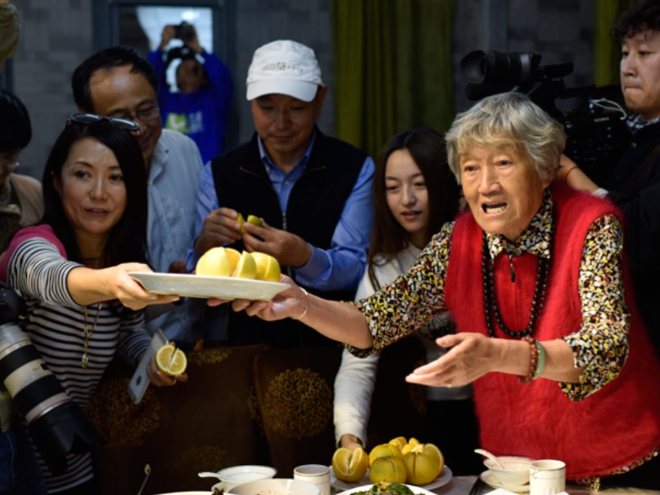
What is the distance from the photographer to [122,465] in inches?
93.6

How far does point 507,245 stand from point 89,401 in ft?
3.93

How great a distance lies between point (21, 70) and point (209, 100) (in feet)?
3.50

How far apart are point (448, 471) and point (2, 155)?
56.9 inches

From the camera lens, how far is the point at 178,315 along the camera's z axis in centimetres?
268

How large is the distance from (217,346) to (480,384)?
908mm

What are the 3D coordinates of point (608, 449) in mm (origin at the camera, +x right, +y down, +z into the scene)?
(584, 423, 1806)

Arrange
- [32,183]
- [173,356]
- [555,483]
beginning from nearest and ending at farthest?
[555,483], [173,356], [32,183]

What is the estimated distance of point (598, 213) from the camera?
1.84m

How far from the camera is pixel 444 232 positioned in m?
2.09

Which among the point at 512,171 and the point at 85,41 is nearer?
the point at 512,171

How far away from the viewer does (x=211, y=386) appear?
247cm

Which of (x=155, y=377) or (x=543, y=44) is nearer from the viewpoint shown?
(x=155, y=377)

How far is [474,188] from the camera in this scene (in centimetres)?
189

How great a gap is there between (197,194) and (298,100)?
46 cm

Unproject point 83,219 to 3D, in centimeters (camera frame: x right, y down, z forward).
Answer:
(-61, -7, 214)

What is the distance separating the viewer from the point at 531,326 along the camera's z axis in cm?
189

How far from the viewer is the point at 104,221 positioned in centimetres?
215

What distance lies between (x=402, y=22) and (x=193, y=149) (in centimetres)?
236

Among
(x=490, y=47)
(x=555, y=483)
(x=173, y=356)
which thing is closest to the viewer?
(x=555, y=483)

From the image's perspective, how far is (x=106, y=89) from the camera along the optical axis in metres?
2.63

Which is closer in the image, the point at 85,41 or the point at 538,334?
the point at 538,334

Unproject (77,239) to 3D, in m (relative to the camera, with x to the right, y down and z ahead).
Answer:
(-0.64, -0.02, 2.18)
